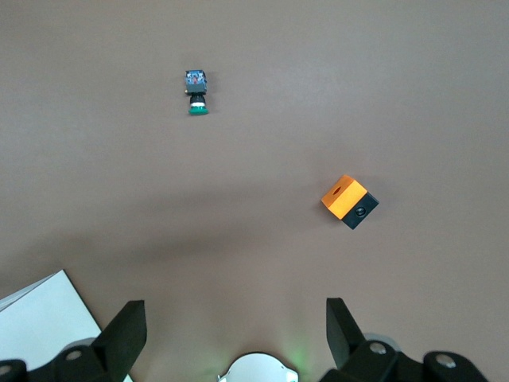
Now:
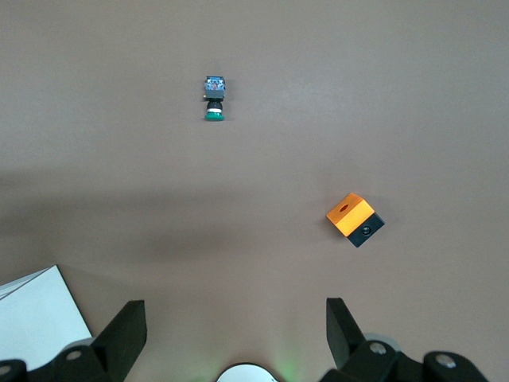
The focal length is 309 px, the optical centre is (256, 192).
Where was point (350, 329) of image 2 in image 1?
on the gripper
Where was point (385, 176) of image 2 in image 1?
[378, 154]
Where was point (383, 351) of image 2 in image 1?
on the gripper
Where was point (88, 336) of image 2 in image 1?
[100, 335]
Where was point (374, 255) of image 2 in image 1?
[375, 236]
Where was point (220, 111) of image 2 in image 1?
[203, 105]
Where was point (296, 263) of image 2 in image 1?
[295, 250]
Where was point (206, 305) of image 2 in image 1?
[210, 298]
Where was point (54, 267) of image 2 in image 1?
[61, 271]
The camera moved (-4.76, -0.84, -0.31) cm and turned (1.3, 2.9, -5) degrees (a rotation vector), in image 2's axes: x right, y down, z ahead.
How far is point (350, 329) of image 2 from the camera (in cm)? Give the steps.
Same point in image 1: it moves with the camera, so can't triangulate
Depth ≈ 11.8 cm
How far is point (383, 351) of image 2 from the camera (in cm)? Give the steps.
Same point in image 1: it moves with the camera, so can't triangulate
Depth ≈ 10.2 cm
